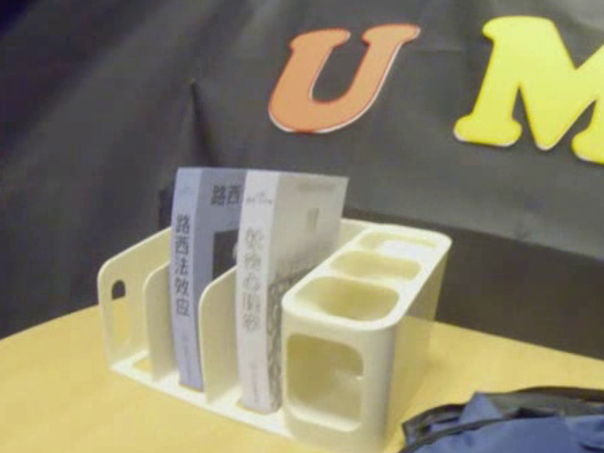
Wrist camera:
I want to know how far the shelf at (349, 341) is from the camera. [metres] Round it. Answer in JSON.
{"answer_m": 0.34}
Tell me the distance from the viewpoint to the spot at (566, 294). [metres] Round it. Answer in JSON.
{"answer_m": 0.61}
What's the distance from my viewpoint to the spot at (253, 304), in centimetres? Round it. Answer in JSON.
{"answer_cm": 41}
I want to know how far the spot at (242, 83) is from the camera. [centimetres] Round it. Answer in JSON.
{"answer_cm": 94}
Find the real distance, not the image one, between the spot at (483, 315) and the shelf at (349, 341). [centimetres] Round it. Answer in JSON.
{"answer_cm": 46}
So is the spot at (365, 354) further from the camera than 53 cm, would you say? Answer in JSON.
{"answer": false}
